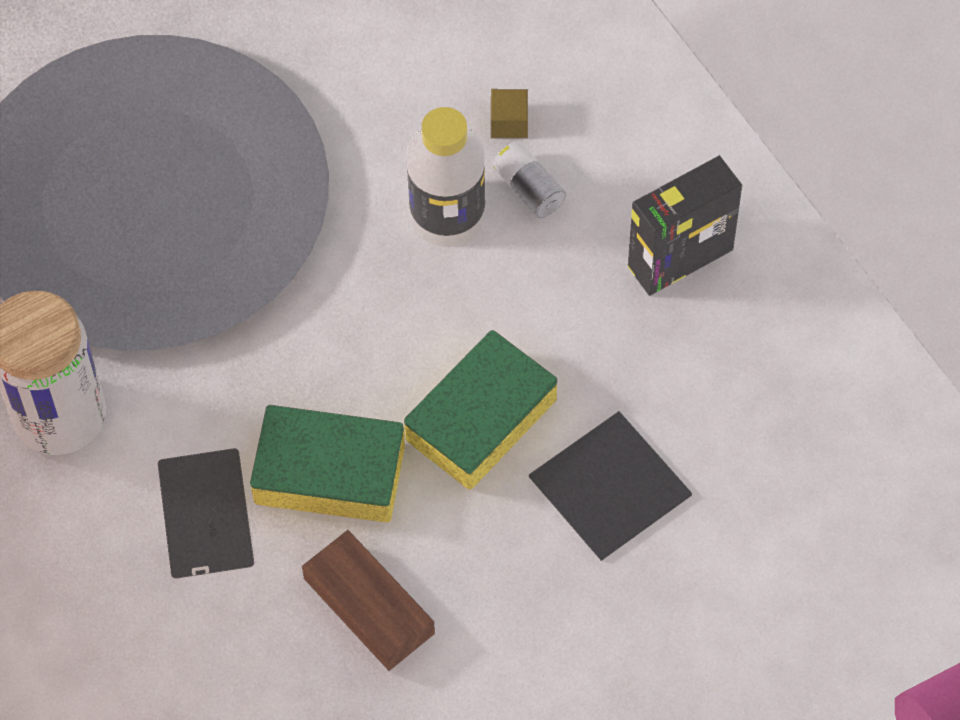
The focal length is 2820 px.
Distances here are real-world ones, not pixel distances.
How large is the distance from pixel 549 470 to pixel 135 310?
11.84 inches

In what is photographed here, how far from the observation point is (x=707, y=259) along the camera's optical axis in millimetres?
1908

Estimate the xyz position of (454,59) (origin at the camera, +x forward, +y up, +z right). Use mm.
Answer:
(1995, 213, -18)

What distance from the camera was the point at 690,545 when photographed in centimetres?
182.0

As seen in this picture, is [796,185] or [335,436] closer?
[335,436]

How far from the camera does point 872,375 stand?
1875 mm

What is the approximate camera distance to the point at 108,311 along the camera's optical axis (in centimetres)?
189.1

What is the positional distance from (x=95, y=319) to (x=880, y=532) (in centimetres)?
53.8

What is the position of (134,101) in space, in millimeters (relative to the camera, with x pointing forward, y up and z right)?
(1974, 181, -242)

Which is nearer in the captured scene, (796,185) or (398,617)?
(398,617)

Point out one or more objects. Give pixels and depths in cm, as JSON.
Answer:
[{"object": "sponge", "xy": [328, 463], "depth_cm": 181.4}, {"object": "plate", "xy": [157, 188], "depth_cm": 194.3}]

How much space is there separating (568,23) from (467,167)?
205 mm

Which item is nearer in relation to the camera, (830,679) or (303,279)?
(830,679)

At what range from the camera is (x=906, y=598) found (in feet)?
5.909

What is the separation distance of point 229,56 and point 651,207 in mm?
340

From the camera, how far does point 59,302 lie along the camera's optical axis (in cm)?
176.7

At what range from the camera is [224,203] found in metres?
1.937

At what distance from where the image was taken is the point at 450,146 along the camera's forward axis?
1.831 meters
